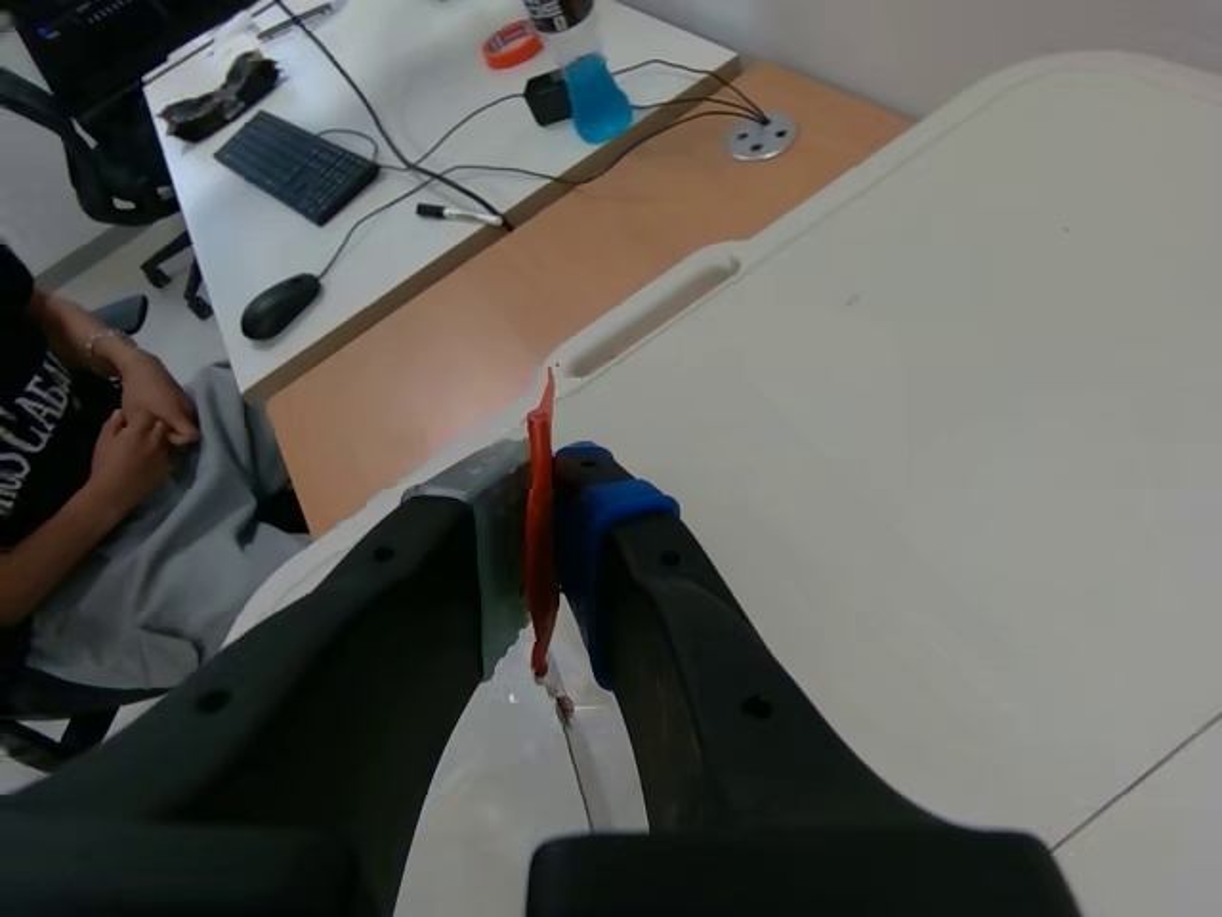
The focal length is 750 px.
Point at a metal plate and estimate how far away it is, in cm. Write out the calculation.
Location: (753, 142)
Endpoints: (728, 148), (797, 127)
Apparent size = √((797 − 728)² + (148 − 127)²) = 72 px
Physical size ≈ 7.5 cm
Distance from the camera = focal length × physical size ÷ apparent size = 750 × 7.5 ÷ 72 = 78.1 cm
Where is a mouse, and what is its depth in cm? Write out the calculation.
Location: (273, 310)
Endpoints: (245, 335), (312, 275)
Apparent size = √((312 − 245)² + (335 − 275)²) = 90 px
Physical size ≈ 10.4 cm
Distance from the camera = focal length × physical size ÷ apparent size = 750 × 10.4 ÷ 90 = 86.7 cm
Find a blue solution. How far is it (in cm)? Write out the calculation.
Location: (600, 104)
Endpoints: (574, 59), (613, 136)
Apparent size = √((613 − 574)² + (136 − 59)²) = 86 px
Physical size ≈ 9.2 cm
Distance from the camera = focal length × physical size ÷ apparent size = 750 × 9.2 ÷ 86 = 80.2 cm
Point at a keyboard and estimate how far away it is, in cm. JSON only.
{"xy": [287, 161], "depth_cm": 108.9}
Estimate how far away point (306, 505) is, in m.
0.71
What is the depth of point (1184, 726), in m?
0.21
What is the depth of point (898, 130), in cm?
72.8
